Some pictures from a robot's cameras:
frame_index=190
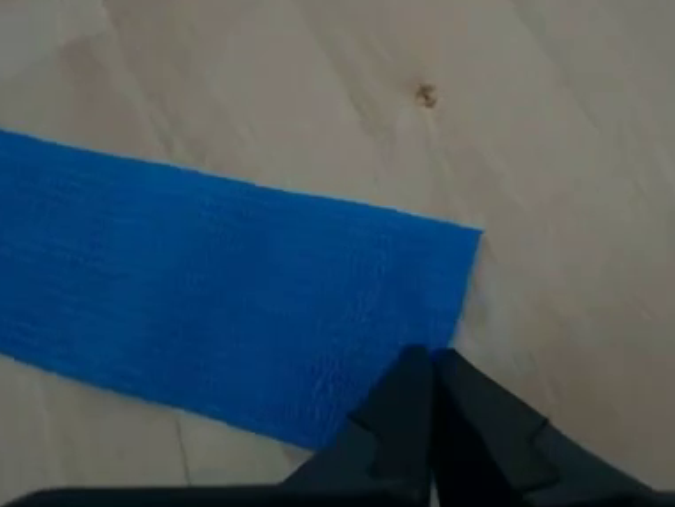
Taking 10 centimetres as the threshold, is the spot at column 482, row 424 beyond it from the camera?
No
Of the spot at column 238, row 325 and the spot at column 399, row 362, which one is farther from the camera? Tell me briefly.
That would be the spot at column 238, row 325.
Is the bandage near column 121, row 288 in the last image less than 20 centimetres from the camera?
Yes
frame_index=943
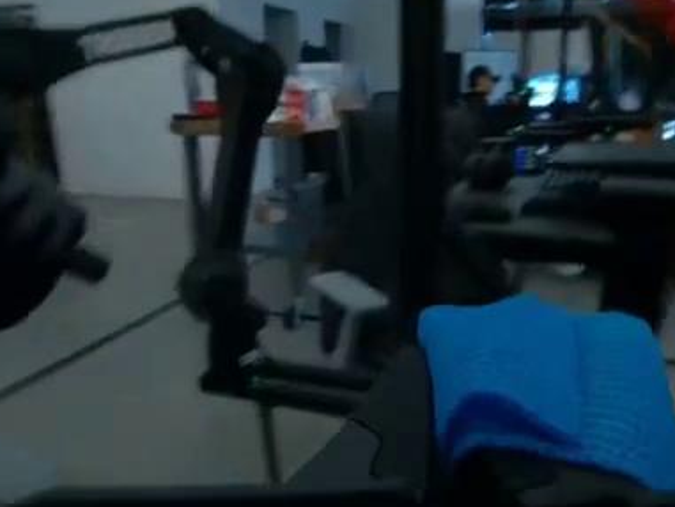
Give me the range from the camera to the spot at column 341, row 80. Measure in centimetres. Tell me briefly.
293.6 centimetres.
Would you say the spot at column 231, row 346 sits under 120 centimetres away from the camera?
Yes
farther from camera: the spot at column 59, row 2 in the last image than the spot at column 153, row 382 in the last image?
Yes
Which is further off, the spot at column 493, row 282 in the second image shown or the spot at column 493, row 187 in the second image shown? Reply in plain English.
The spot at column 493, row 187 in the second image shown.
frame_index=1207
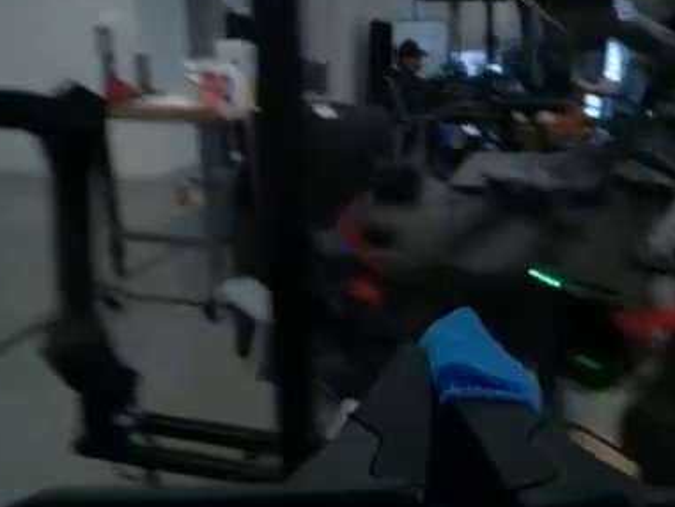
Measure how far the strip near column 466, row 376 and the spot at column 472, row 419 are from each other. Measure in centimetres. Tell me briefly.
My estimate is 1.4 centimetres.
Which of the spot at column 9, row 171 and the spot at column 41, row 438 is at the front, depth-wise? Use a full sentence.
The spot at column 41, row 438 is closer to the camera.
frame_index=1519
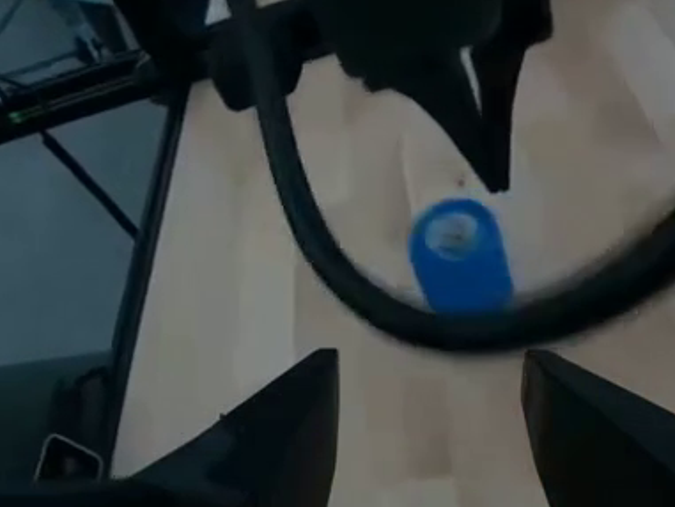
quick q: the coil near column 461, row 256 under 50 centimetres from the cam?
Yes
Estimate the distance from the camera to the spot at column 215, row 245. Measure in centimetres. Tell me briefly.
The spot at column 215, row 245 sits about 44.5 centimetres away.
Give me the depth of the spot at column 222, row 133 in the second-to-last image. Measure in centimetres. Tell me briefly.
Depth: 271.1 centimetres.
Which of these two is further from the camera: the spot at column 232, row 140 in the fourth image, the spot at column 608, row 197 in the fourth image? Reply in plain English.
Probably the spot at column 232, row 140 in the fourth image.
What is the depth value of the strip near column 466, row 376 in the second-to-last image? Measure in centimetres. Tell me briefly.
Estimated at 8.7 centimetres.
